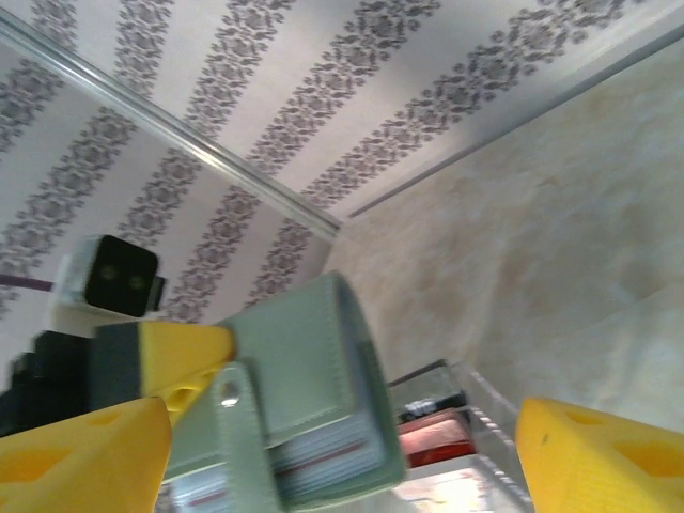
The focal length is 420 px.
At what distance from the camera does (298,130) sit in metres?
0.730

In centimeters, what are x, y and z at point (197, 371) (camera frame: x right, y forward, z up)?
(-5.9, 17.0, -4.5)

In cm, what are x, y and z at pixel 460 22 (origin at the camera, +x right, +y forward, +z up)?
(13.3, 47.0, 26.8)

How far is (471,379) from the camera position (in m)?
0.319

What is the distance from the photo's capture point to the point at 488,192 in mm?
511

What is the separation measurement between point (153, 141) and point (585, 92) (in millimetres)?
724

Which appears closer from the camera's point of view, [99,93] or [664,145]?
[664,145]

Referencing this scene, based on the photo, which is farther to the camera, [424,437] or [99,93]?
[99,93]

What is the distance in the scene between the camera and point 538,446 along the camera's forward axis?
85 millimetres

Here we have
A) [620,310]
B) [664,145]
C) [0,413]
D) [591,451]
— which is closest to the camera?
[591,451]

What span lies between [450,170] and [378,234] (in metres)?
0.166

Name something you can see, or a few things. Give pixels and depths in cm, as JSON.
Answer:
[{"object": "card holder", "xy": [305, 369], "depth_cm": 15.6}, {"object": "credit cards", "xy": [326, 462], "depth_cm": 15.2}]

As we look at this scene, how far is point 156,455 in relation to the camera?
8.8 centimetres

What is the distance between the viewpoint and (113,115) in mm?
780

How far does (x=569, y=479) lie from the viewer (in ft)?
0.243

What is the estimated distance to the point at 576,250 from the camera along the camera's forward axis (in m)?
0.361

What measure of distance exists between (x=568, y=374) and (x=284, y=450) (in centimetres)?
24.9

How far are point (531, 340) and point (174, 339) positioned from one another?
0.966ft
